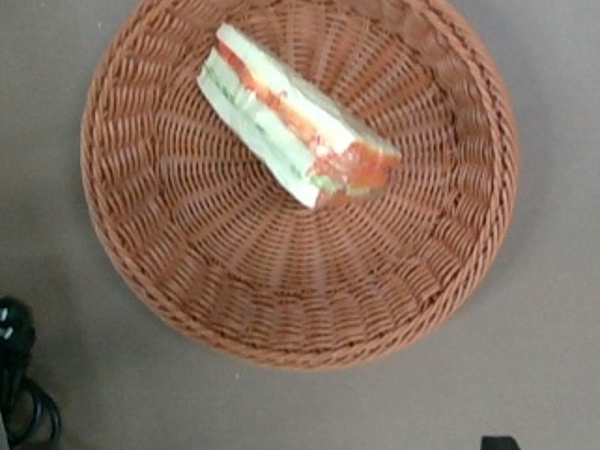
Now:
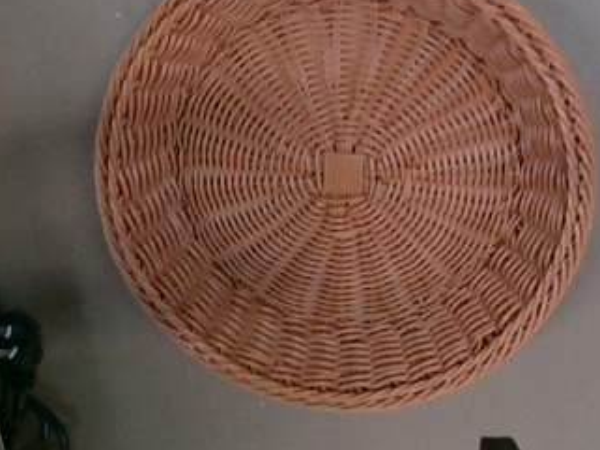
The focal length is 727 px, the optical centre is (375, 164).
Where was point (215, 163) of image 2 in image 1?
[188, 151]
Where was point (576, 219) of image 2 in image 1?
[503, 185]
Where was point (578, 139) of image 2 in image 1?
[500, 114]
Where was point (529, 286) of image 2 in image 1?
[467, 248]
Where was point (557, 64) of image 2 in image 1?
[477, 49]
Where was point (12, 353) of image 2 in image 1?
[7, 333]
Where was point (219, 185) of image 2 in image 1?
[192, 172]
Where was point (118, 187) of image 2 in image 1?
[101, 173]
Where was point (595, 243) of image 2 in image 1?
[528, 213]
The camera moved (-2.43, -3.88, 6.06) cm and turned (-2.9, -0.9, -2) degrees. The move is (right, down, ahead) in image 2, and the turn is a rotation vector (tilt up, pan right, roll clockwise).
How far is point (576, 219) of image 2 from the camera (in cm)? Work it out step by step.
Same point in image 1: (503, 185)
Lens distortion: small
With the camera's turn undone = (503, 185) rotated by (2.9, 0.9, 2) degrees = (515, 153)
Disparity in y = 153 - 219 = -66 px
Pixels from centre = 153 - 164 = -11 px
Depth = (focal length * move down - pixels from centre * move ahead) / disparity = (727 * (-3.88) - (-11) * 6.06) / (-66) = (-2820.76 - (-66.66)) / (-66) = -2754.1 / (-66) = 41.7 cm
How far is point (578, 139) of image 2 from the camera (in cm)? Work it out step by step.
Same point in image 1: (500, 114)
Lens distortion: small
With the camera's turn undone = (500, 114) rotated by (2.9, 0.9, 2) degrees = (515, 81)
Disparity in x = 515 - 578 = -63 px
Pixels from centre = 515 - 375 = 140 px
Depth = (focal length * move right - pixels from centre * move ahead) / disparity = (727 * (-2.43) - 140 * 6.06) / (-63) = (-1766.61 - 848.4) / (-63) = -2615.01 / (-63) = 41.5 cm
